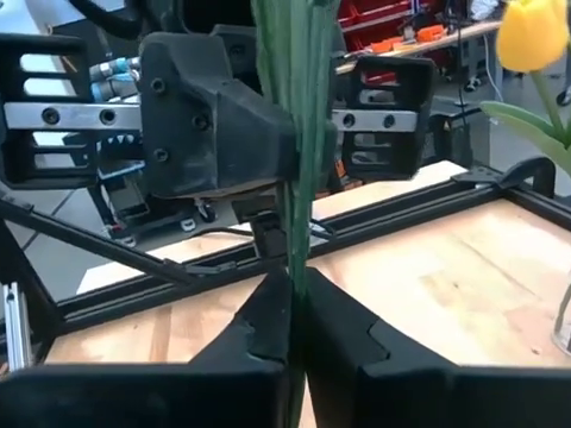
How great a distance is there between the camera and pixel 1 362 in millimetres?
516

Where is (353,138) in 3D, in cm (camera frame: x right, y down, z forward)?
(3.2, -3.6, 18.8)

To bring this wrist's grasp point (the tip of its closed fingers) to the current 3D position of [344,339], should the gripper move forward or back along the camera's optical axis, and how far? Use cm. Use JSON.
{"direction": "back", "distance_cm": 4.2}

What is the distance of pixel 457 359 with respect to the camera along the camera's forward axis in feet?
1.26

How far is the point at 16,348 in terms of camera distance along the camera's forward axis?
47.5 centimetres

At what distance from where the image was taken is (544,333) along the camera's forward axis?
0.39 m

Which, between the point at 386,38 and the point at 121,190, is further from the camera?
the point at 386,38

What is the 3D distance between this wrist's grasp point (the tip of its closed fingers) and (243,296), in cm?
44.7

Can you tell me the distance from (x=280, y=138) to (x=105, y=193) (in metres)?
2.76

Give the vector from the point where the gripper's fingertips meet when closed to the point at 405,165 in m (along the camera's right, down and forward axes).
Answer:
(0.055, -0.043, 0.083)

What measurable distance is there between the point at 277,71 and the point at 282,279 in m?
0.05

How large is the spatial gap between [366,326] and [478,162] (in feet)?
8.00

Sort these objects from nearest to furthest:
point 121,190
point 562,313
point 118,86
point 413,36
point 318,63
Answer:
point 318,63
point 562,313
point 118,86
point 121,190
point 413,36

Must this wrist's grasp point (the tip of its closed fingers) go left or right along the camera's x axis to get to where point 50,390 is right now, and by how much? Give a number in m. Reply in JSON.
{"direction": "left", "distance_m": 0.024}

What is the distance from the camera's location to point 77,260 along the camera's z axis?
2569mm

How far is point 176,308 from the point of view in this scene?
54.8 cm

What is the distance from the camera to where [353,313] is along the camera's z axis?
0.252ft

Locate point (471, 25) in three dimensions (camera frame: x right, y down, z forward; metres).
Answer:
(1.441, -1.466, 3.078)

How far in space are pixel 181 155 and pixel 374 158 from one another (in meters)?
0.10

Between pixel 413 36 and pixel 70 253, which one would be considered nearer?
pixel 70 253

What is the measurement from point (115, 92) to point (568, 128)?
2.49 metres

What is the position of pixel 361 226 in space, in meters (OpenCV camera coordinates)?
(0.116, 0.020, 0.607)

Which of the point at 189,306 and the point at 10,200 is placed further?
the point at 189,306

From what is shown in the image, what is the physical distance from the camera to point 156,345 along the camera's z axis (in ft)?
1.60

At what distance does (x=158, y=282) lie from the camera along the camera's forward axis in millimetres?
586

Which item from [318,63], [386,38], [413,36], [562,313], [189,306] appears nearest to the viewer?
[318,63]

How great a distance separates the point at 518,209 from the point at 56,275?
268.3cm
